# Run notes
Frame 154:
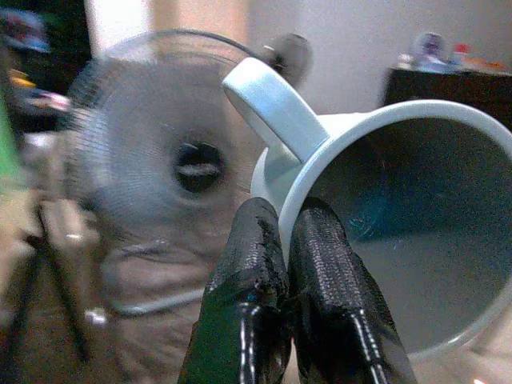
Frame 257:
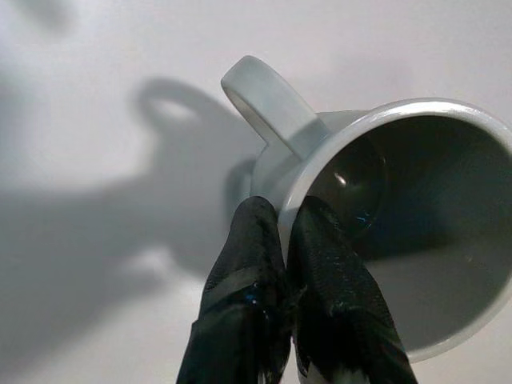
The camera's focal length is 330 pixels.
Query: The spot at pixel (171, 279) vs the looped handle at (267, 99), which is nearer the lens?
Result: The looped handle at (267, 99)
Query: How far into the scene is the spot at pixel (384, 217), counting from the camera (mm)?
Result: ~152 mm
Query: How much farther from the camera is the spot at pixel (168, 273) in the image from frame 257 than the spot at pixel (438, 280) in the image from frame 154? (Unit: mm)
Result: 82 mm
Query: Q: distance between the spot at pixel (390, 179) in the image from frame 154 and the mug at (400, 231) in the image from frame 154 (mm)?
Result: ~23 mm
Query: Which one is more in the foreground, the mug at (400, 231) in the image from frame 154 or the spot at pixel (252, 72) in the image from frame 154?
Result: The spot at pixel (252, 72) in the image from frame 154
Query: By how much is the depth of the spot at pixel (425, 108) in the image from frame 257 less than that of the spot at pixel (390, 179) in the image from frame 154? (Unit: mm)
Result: 63 mm
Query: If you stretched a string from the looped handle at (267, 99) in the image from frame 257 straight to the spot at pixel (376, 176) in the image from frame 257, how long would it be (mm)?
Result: ~81 mm
